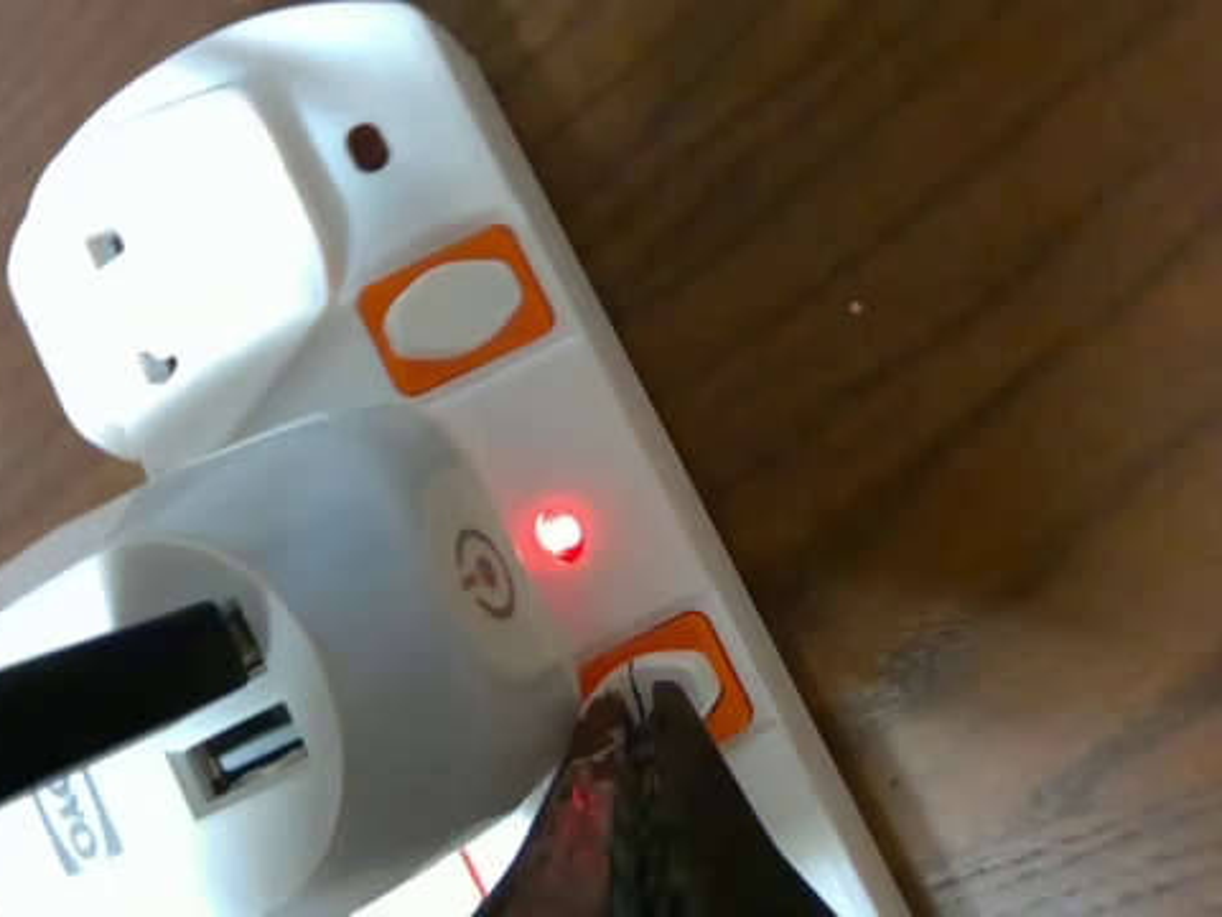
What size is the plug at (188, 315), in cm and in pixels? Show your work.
Physical size: about 4.7 cm
Opposite edges: (101, 123), (237, 422)
Size in the image = sqrt((237 - 101)^2 + (422 - 123)^2) = 328 px
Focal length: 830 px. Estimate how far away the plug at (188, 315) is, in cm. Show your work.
Distance = focal length * physical size / size in the image = 830 * 4.7 / 328 = 11.9 cm
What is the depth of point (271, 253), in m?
0.10
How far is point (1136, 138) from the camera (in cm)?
10.3
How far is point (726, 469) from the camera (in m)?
0.12
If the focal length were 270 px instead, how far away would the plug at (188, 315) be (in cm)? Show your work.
Distance = focal length * physical size / size in the image = 270 * 4.7 / 328 = 3.9 cm
